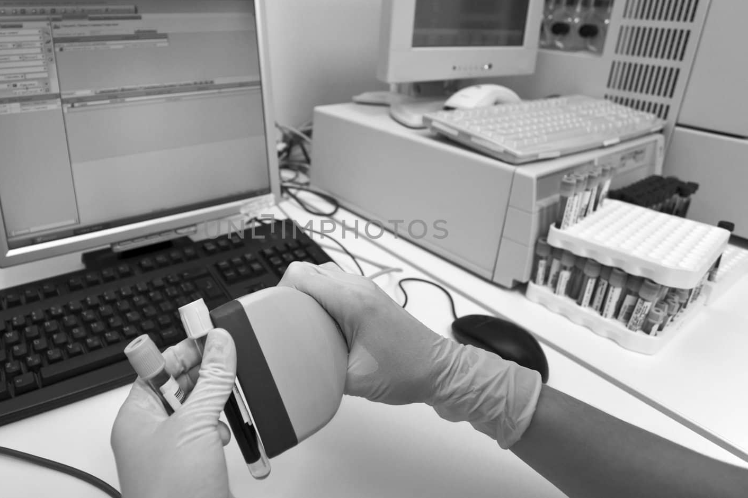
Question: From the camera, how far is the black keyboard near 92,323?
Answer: About 23.4 in.

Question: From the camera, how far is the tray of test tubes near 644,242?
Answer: About 26.1 in.

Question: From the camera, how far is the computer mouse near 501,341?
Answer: About 24.0 in.

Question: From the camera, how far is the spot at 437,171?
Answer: About 31.2 in.

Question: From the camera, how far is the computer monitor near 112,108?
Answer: About 26.7 in.

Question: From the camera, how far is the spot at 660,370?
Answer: About 24.6 in.

